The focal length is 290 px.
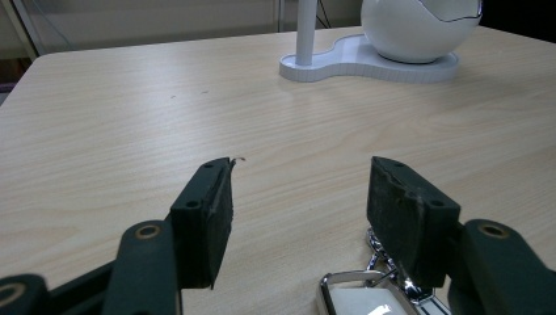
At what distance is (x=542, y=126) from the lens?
0.888 ft

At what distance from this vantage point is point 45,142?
21.9 centimetres

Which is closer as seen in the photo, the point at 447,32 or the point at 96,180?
the point at 96,180

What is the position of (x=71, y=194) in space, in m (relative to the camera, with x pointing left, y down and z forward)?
(0.129, 0.023, 0.176)

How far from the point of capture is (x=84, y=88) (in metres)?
0.299

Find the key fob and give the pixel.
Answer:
[357,297]

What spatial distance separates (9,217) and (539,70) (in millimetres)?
591

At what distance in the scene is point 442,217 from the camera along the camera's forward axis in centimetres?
6.9

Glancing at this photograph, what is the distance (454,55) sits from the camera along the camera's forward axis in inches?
15.04

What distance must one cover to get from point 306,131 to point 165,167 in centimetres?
11.7

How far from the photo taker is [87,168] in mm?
197

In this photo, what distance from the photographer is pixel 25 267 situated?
5.40 inches

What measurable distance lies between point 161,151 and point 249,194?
8.2 cm

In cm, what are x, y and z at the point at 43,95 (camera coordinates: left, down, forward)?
(23.4, -6.3, 28.2)

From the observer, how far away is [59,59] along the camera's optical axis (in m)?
0.363

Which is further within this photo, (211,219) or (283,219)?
(283,219)

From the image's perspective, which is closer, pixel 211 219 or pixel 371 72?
pixel 211 219

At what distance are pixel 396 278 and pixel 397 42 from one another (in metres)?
0.287
